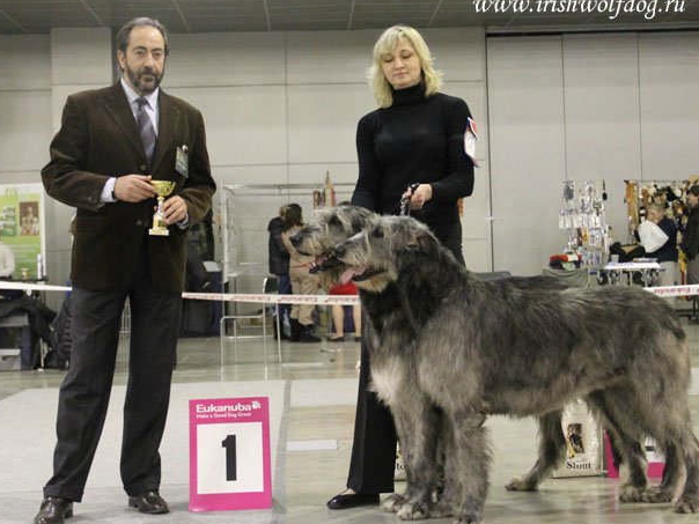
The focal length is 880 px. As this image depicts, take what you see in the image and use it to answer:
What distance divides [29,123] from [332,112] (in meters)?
4.77

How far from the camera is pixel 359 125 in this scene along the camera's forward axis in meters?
3.61

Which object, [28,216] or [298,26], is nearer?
[28,216]

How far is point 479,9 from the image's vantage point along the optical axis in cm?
1293

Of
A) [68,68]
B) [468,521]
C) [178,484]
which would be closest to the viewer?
[468,521]

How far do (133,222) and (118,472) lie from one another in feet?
4.83

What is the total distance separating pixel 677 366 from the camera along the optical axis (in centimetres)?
330

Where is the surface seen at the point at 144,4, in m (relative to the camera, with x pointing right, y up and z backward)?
(-2.87, 3.61, -12.29)

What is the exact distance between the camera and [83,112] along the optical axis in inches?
130

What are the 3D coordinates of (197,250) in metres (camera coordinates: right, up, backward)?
(-2.10, 0.16, -12.13)

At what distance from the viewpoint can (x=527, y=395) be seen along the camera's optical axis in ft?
10.4

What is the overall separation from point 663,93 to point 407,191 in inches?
481

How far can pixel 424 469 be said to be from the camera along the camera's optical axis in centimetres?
318

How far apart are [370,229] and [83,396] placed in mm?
1262

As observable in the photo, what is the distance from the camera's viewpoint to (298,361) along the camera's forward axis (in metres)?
9.02

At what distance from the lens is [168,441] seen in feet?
16.1

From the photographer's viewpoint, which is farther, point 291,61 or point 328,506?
point 291,61

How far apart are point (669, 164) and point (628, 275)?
4.25m

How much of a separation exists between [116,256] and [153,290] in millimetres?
206

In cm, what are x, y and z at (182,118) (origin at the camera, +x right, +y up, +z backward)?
(-66, 57, -349)

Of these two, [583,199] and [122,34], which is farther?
[583,199]

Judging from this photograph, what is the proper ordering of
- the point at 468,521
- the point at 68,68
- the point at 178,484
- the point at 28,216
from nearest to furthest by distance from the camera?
1. the point at 468,521
2. the point at 178,484
3. the point at 28,216
4. the point at 68,68

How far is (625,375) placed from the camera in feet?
10.9
